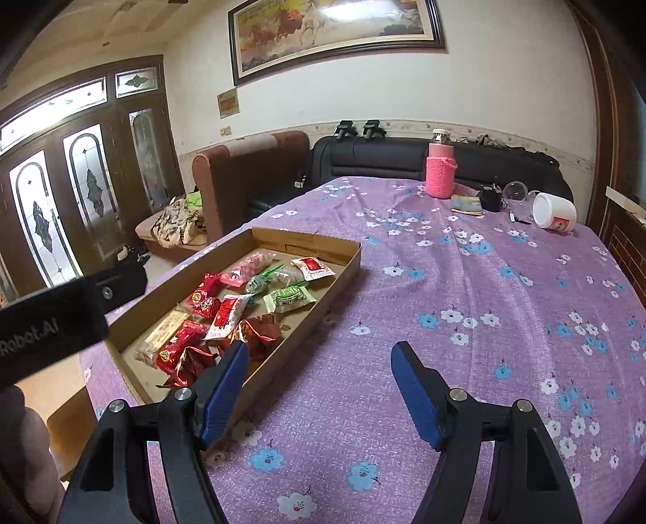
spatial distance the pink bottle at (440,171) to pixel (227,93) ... 97.8 inches
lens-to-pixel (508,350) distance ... 7.7 inches
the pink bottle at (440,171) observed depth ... 21.1 inches
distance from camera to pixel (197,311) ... 10.7 inches
